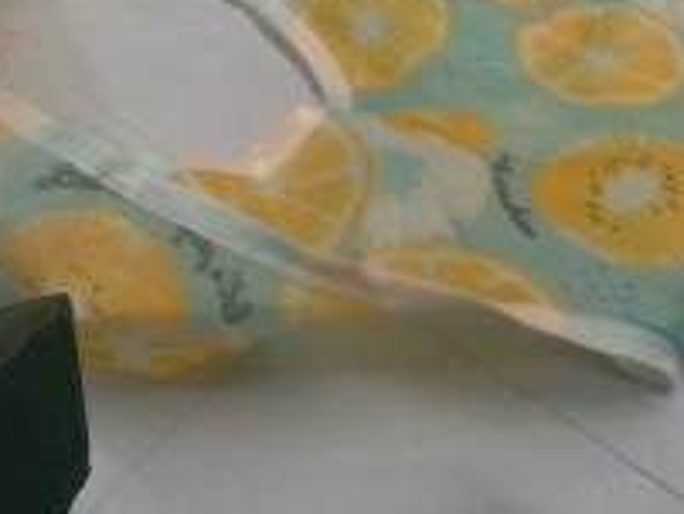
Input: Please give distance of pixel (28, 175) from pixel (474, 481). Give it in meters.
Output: 0.108 m.
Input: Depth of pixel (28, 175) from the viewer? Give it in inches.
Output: 5.8 in.
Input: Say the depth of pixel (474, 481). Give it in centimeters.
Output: 14.8 cm.
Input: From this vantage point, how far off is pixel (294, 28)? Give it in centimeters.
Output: 23.3 cm.
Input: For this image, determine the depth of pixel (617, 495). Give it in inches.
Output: 5.6 in.
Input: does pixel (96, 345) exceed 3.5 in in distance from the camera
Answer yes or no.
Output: Yes.
